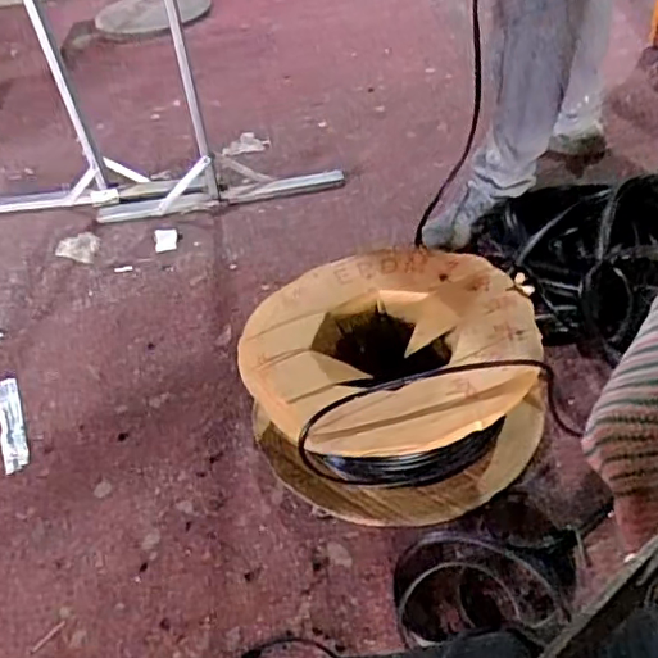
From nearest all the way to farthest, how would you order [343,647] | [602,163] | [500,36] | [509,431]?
[343,647] < [509,431] < [500,36] < [602,163]

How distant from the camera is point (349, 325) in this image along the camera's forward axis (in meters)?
1.247

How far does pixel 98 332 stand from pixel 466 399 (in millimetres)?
844

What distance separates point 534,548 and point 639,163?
126.2 cm

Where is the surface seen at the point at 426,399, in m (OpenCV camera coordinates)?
(0.137, 0.099, 1.033)

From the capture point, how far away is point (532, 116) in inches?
57.62

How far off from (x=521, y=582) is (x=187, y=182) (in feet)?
4.197

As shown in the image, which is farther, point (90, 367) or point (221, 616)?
point (90, 367)

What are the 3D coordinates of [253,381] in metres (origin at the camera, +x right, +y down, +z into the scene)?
(-0.121, 0.084, 1.183)

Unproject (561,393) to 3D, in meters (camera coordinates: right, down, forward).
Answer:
(0.398, 0.110, 1.263)

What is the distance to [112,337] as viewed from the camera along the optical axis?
1.513 meters

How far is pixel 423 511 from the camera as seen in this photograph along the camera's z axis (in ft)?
3.644

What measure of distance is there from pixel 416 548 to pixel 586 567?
0.236 metres

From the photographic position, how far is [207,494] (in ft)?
3.892

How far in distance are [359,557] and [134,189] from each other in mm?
1226

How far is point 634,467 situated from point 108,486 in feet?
3.585

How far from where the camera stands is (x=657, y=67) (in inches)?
85.24

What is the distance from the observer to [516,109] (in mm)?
1455

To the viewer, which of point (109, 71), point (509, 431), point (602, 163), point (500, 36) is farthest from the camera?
point (109, 71)

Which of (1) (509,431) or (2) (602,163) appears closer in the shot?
(1) (509,431)

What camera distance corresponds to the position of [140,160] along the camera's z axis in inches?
88.12

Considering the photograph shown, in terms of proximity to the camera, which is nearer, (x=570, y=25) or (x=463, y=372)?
(x=463, y=372)

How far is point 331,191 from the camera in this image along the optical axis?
6.011 ft
